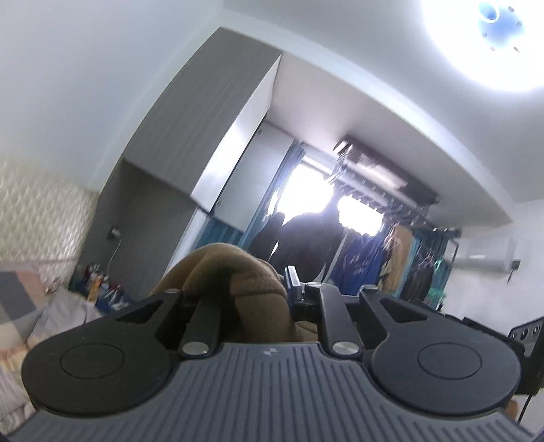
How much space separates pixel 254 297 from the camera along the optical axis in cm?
9.0

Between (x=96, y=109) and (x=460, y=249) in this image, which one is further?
(x=460, y=249)

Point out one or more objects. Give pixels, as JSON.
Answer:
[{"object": "brown garment", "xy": [235, 289]}]

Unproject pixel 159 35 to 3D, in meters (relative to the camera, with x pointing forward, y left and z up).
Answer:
(1.067, 0.627, 0.988)

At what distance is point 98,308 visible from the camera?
1.229m

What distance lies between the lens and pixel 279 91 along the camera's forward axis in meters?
2.052

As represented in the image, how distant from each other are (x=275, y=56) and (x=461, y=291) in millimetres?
2805

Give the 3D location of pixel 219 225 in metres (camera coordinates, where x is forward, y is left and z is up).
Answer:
(2.573, 0.537, -0.129)

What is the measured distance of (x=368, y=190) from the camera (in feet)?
8.273

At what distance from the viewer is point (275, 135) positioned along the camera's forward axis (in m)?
2.659

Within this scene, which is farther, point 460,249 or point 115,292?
point 460,249

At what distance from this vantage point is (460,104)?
1385 mm

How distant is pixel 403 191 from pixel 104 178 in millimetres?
2583

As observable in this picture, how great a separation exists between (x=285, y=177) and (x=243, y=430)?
2621 mm

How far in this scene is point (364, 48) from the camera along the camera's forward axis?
1.450 metres

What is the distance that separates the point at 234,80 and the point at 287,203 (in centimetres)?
137.2

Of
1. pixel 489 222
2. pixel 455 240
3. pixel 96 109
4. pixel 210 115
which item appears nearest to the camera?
pixel 96 109

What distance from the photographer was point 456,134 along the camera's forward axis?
1.644 meters
